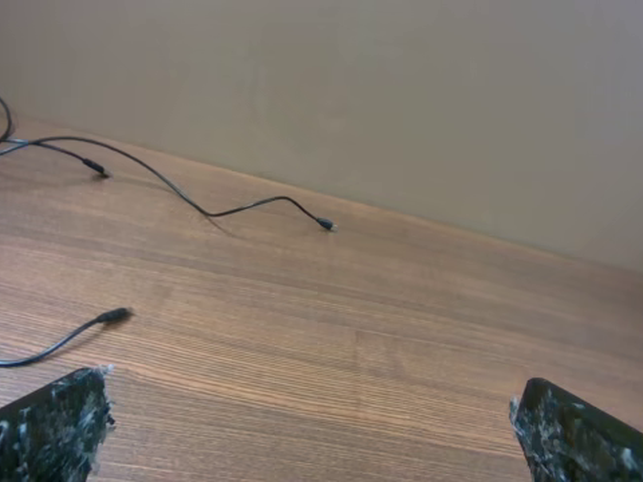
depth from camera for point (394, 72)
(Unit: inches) 21.7
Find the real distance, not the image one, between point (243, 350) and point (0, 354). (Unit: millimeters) 156
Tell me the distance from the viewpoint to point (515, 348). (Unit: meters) 0.429
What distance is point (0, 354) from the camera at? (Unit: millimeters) 271
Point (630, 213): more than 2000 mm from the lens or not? No
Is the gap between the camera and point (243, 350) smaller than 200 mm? No
